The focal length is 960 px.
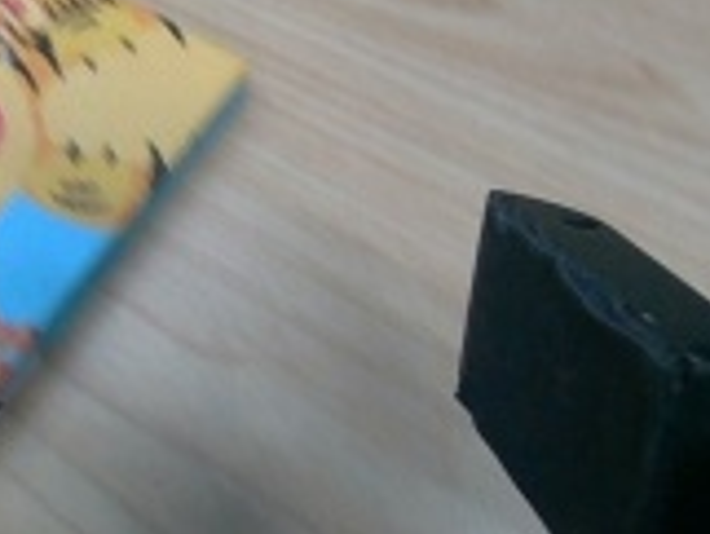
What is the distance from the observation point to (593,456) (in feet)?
0.275

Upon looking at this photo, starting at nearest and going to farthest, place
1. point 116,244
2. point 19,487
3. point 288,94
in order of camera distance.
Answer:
point 19,487
point 116,244
point 288,94

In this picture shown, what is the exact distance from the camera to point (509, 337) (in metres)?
0.098

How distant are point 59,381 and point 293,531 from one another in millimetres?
40

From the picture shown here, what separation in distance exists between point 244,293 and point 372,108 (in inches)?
1.80

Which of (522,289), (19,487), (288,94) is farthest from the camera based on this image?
(288,94)

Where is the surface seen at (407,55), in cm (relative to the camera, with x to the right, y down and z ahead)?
(0.9, -4.0, 18.7)

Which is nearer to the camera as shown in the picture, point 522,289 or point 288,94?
point 522,289

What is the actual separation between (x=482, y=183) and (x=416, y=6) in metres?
0.042

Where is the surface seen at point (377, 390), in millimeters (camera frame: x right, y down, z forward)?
(3, 19, 151)

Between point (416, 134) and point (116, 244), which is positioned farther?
point (416, 134)

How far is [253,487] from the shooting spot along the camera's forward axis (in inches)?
5.50

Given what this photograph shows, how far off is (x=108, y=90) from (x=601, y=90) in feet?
0.304

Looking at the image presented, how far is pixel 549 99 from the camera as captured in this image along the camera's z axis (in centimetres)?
18.8

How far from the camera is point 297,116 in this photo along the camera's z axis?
0.572 feet

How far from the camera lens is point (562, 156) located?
18.2 cm

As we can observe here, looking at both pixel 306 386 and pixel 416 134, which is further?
pixel 416 134

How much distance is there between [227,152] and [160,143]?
0.017 meters

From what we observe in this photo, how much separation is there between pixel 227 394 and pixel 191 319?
0.013m

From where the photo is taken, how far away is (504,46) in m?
0.192

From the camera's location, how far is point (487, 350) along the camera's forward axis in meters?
0.102

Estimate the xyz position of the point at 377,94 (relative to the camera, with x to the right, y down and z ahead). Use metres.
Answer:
(0.003, -0.032, 0.180)

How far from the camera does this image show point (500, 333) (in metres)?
0.099
